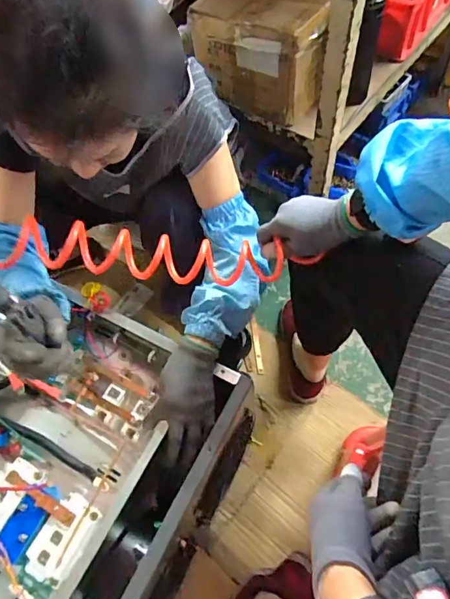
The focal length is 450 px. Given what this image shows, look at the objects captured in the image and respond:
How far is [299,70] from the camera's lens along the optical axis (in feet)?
2.716

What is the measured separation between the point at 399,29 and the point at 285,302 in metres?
0.661

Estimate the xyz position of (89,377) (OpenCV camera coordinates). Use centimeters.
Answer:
(-22.9, 12.6, 77.2)

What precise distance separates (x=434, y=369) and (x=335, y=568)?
210 mm

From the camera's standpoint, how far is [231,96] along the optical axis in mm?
930

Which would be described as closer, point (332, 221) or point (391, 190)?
point (391, 190)

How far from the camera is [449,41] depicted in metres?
1.260

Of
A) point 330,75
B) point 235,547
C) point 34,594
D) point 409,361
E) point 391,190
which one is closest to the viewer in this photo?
point 391,190

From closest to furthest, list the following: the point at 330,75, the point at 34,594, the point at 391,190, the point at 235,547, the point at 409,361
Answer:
1. the point at 391,190
2. the point at 409,361
3. the point at 34,594
4. the point at 330,75
5. the point at 235,547

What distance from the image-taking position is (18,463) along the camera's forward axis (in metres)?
0.738

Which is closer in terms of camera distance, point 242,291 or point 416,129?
point 416,129

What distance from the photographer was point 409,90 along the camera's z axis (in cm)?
127.6

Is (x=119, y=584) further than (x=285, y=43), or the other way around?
(x=285, y=43)

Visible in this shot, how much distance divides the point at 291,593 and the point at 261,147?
37.07 inches

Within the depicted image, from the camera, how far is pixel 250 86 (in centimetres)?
88.7

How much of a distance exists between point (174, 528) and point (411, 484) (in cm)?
34.1

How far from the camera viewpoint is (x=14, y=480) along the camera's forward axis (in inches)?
28.49

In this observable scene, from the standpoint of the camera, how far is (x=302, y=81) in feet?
2.796

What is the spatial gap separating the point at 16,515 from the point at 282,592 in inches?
16.40

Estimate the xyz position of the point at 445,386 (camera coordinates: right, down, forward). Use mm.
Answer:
(217, 82, 464)

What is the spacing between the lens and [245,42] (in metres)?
0.807

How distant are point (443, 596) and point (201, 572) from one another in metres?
0.600

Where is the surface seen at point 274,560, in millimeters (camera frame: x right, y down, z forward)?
(88, 464, 876)
